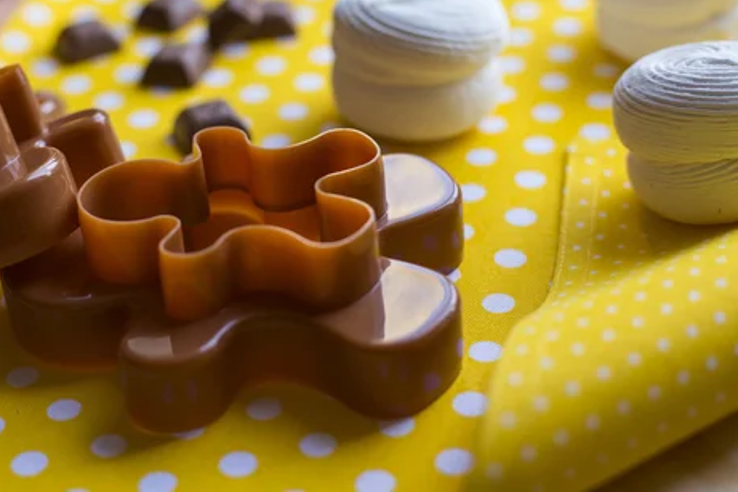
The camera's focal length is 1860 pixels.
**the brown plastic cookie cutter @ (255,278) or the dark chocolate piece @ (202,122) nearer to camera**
The brown plastic cookie cutter

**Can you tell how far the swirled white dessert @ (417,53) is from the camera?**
53.9 cm

